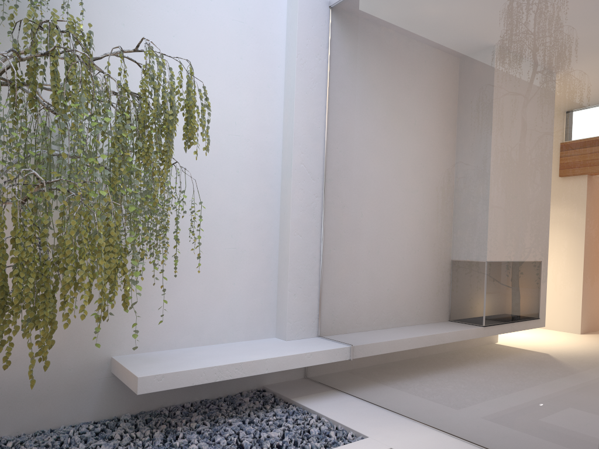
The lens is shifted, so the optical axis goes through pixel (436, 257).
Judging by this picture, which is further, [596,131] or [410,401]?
[410,401]

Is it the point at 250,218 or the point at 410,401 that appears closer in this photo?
the point at 410,401

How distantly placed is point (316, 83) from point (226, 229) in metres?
1.39

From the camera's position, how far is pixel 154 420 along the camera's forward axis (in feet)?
10.8

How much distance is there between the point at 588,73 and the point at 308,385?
10.3ft

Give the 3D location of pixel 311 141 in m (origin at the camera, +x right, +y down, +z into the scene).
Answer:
(-1.06, -0.96, 4.06)

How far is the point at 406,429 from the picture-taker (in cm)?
314

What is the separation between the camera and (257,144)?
3940 millimetres

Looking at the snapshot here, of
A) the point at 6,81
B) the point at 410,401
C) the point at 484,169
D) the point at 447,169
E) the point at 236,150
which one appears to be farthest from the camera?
the point at 236,150

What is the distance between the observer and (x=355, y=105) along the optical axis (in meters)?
3.84

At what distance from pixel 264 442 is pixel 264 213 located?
6.08ft

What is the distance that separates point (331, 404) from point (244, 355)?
2.38 feet

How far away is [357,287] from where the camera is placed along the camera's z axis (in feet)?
12.4

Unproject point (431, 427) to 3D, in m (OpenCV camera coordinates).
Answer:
(-0.02, 1.09, 3.16)

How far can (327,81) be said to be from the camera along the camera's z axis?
4.14 meters

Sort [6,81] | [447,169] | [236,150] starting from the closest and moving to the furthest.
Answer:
1. [6,81]
2. [447,169]
3. [236,150]

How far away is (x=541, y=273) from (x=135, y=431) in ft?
8.84

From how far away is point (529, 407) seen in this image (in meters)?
2.63

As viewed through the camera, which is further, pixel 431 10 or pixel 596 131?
pixel 431 10

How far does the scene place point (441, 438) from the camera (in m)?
2.99

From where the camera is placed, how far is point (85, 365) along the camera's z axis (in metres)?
3.21

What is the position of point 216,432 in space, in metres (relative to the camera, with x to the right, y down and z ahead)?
(-1.36, 1.10, 3.08)

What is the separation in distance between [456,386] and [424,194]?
1.25 meters
